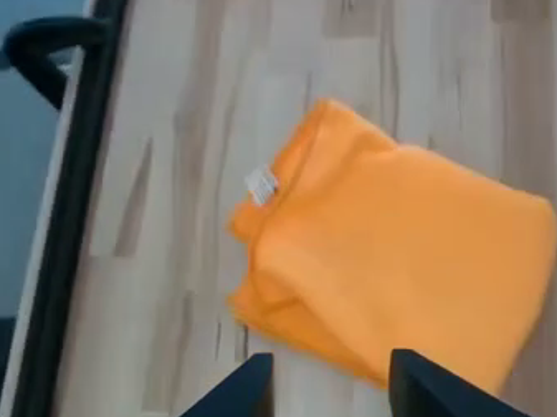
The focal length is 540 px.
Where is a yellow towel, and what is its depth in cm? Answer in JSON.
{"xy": [404, 249], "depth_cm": 36.4}
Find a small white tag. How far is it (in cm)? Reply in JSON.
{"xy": [261, 182], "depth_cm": 39.4}
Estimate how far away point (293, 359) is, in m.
0.38
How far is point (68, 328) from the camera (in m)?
0.42
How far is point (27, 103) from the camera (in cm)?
155.2
